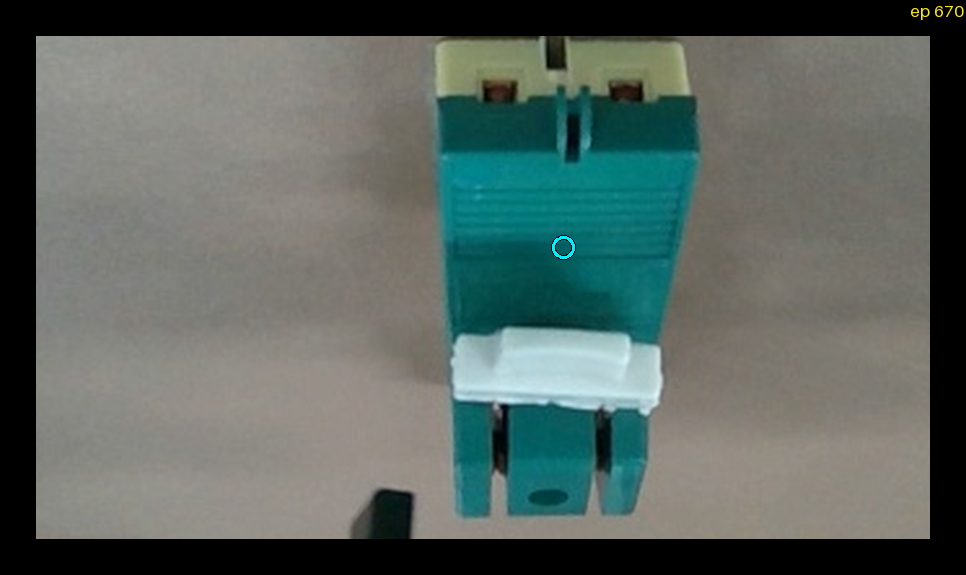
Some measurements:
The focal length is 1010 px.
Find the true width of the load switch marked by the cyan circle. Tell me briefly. 4.2 cm, roughly.
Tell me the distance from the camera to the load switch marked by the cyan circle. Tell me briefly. 17.8 cm.
